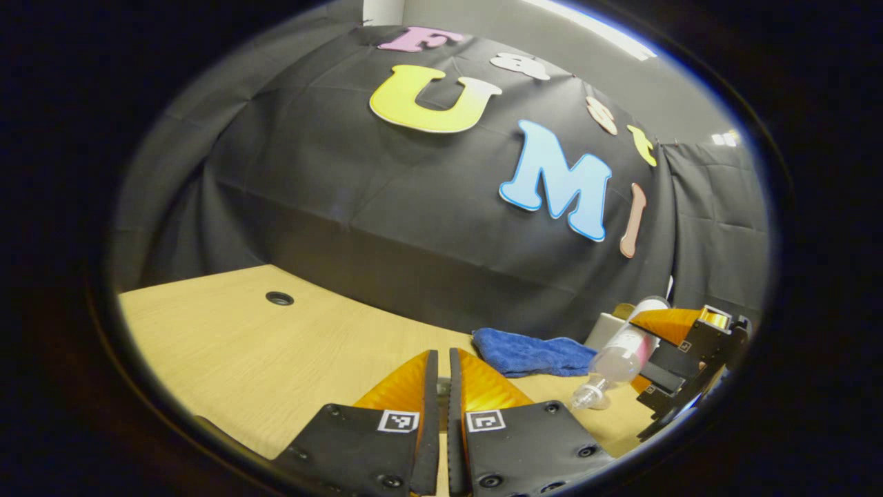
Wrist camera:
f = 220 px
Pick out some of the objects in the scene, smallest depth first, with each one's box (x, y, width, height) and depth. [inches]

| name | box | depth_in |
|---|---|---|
| blue towel | [473, 328, 124, 50] | 14.9 |
| yellow letter U | [370, 65, 132, 68] | 18.3 |
| white box | [584, 313, 41, 38] | 19.5 |
| blue letter M | [499, 119, 112, 123] | 21.2 |

